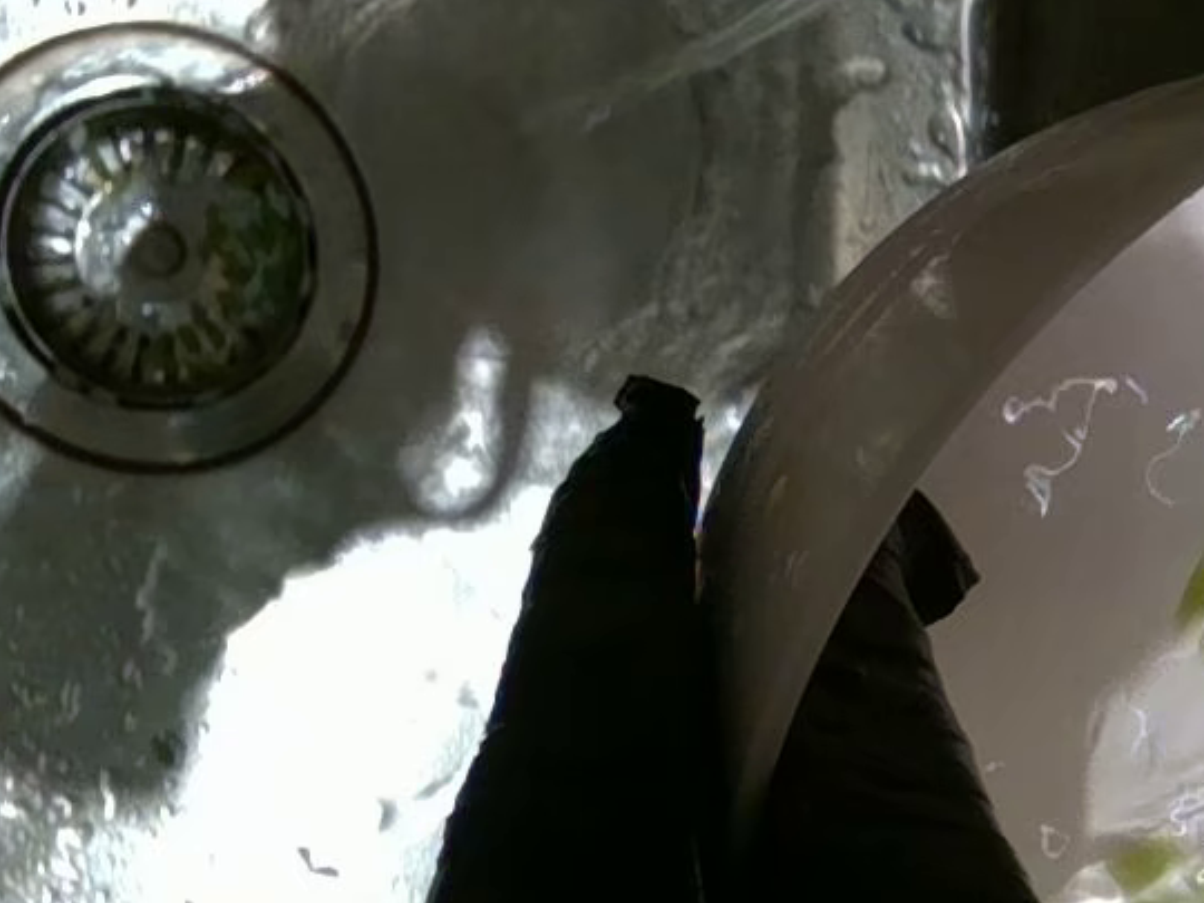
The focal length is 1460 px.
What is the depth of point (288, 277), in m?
0.417
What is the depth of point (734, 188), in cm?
43.2
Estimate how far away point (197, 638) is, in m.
0.429
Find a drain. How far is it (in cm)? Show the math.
Position in the image: (148, 219)
Edges: (146, 27), (146, 467)
Size in the image = 467 - 27 = 440 px
True size ~ 12.1 cm
Depth = focal length * true size / size in the image = 1460 * 12.1 / 440 = 40.1 cm
